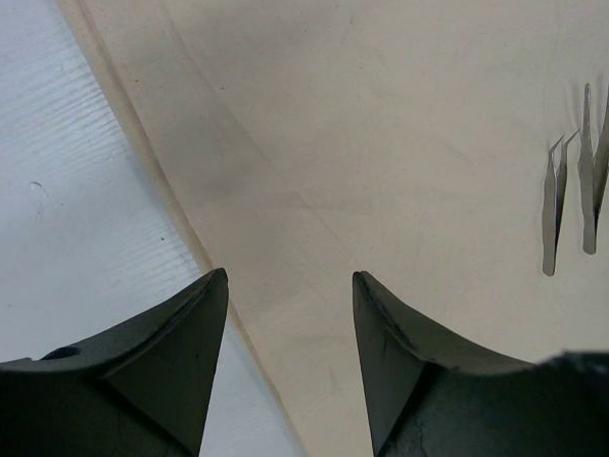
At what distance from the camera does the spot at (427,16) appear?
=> It's 9.1 inches away.
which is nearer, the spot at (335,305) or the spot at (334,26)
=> The spot at (334,26), I think.
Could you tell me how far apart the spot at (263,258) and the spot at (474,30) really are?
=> That's roughly 7.4 inches.
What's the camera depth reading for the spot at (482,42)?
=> It's 9.6 inches away.
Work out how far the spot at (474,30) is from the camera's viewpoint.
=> I'd say 9.5 inches.
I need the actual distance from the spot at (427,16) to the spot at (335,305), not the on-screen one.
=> ~7.4 inches
